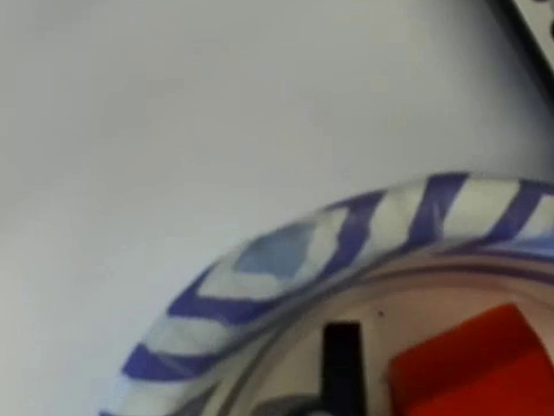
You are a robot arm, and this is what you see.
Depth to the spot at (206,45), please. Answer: About 0.173 m.
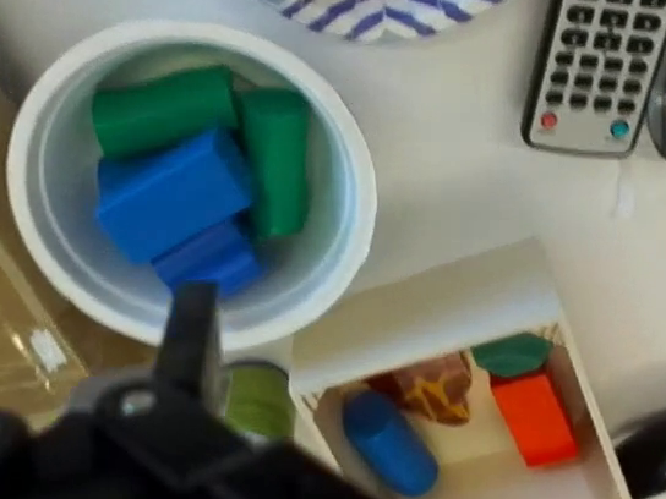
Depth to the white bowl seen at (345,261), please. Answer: About 0.368 m.
